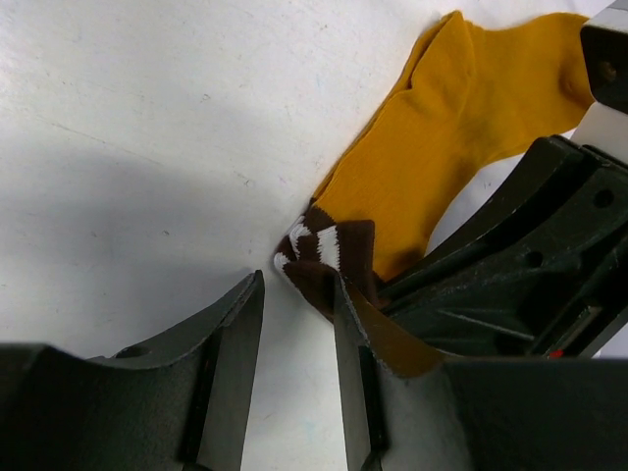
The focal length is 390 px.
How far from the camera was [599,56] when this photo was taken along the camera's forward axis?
153 millimetres

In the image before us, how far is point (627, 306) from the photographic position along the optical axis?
15.4 cm

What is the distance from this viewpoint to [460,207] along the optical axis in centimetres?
24.8

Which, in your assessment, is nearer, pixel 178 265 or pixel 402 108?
pixel 178 265

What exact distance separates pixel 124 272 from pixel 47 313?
0.024 m

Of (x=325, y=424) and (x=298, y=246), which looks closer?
(x=298, y=246)

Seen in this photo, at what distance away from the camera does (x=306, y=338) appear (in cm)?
18.2

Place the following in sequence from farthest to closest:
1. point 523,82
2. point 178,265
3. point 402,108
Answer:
point 523,82
point 402,108
point 178,265

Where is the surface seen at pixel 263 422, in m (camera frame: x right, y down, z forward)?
(-0.022, 0.084, 0.175)

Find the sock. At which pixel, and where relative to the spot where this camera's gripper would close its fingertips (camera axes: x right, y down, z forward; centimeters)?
(442, 129), offset (7.7, -7.7, 6.0)

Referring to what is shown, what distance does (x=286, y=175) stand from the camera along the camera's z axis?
0.158 meters

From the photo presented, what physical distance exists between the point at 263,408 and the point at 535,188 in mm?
155

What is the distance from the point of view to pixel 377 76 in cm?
18.0

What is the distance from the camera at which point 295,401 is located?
0.185 metres

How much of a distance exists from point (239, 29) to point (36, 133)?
73 millimetres

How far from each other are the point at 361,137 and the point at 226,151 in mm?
70

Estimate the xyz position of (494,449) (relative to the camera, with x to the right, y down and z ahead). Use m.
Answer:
(0.014, 0.017, 0.030)

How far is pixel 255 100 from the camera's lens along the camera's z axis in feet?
0.468
